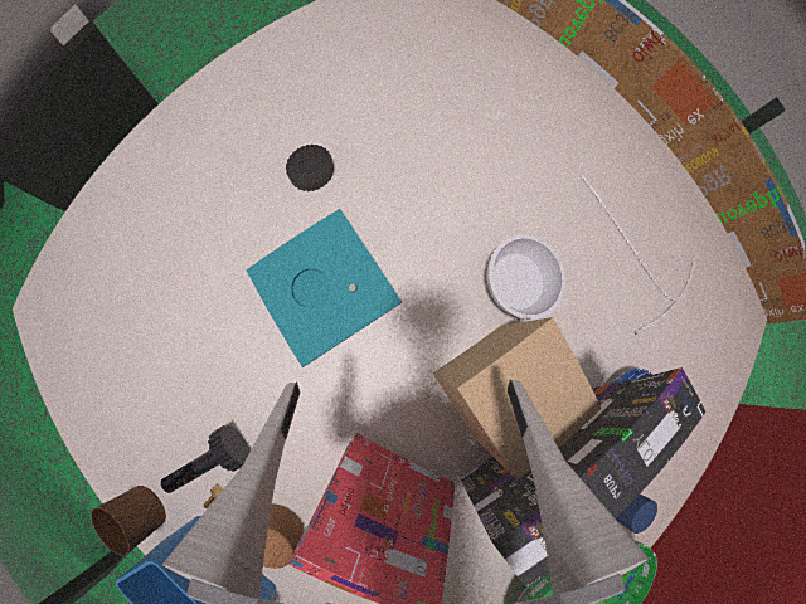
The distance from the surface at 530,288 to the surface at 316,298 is 18.6 centimetres.
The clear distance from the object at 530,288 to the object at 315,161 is 15.8 centimetres.
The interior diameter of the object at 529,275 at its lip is 6.4 centimetres.
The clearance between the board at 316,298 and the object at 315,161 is 3.1 centimetres.
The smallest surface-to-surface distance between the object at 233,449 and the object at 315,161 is 21.7 centimetres.
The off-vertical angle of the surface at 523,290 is 90 degrees.
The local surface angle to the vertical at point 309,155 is 90 degrees.
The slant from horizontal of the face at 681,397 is 14 degrees.
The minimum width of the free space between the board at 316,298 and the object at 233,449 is 8.6 centimetres.
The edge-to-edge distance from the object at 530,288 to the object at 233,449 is 24.4 centimetres.
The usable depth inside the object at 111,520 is 6.7 centimetres.
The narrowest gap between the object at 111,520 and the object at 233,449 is 4.1 centimetres.
